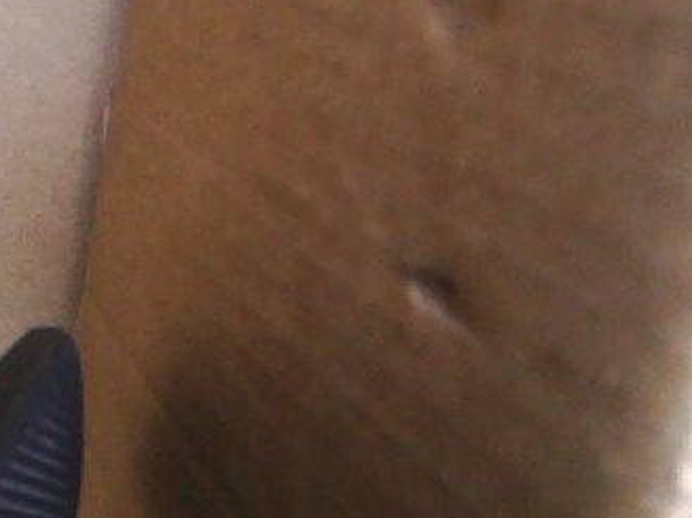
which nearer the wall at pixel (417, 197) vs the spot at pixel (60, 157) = the wall at pixel (417, 197)
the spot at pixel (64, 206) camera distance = 16.1cm
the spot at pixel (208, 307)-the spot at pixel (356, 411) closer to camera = the spot at pixel (356, 411)
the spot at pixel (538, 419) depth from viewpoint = 7.0cm
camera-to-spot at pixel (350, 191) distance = 8.8cm
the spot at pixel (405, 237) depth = 8.1cm
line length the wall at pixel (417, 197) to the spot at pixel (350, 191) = 0.9cm
